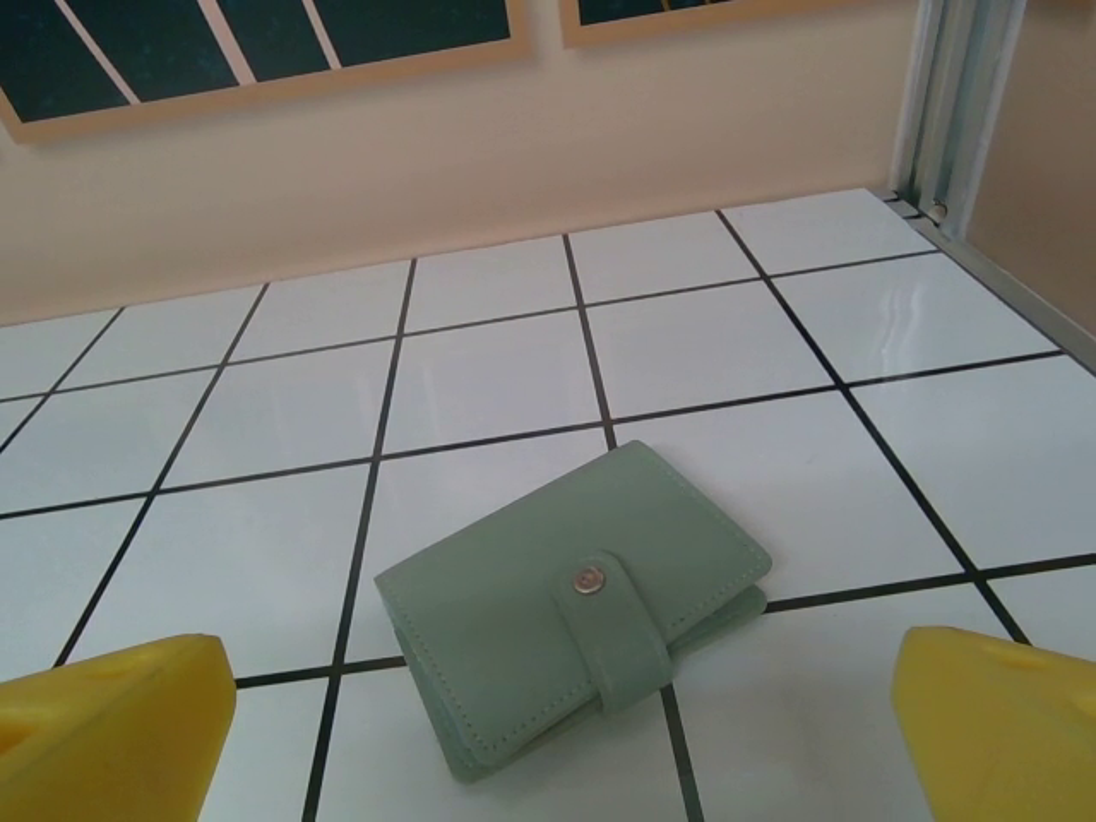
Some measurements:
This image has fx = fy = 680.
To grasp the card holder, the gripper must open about 11.1 centimetres.
